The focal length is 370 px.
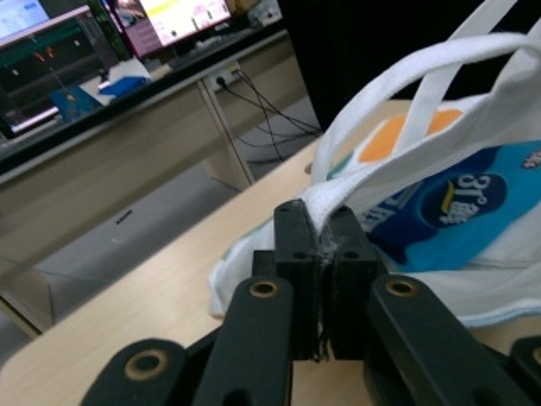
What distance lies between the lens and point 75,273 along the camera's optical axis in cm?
213.7

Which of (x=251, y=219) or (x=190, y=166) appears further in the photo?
(x=190, y=166)

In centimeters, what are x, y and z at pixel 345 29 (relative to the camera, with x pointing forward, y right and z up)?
(129.8, 26.9, 61.9)

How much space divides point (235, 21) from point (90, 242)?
164.3 cm

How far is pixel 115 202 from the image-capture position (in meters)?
1.747

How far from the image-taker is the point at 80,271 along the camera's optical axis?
212.9 cm

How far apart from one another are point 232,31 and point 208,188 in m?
0.975

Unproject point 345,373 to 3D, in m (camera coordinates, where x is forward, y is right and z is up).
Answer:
(0.315, 0.065, -0.147)

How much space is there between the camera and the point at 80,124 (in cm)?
141.8

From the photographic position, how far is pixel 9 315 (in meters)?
1.600

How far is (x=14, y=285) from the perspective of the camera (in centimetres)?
166.2

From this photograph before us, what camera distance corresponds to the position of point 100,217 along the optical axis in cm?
173.3

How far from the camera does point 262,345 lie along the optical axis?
57 millimetres

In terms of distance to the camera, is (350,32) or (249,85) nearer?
(350,32)

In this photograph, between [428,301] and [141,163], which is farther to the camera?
[141,163]

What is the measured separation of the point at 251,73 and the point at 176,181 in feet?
3.858

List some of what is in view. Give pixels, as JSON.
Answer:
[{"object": "bag", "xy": [514, 127]}, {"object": "blue packet", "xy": [464, 212]}]

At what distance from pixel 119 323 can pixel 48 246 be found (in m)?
1.404
